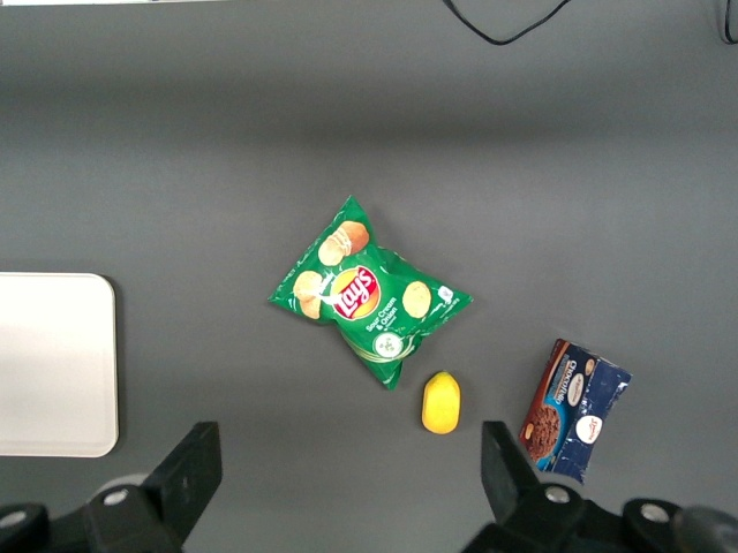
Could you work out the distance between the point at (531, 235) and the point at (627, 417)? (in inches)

Roughly 11.1 inches.

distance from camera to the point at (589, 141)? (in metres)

Roughly 0.581 metres.

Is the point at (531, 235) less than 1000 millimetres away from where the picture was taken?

Yes.

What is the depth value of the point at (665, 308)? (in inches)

Roughly 23.8 inches.

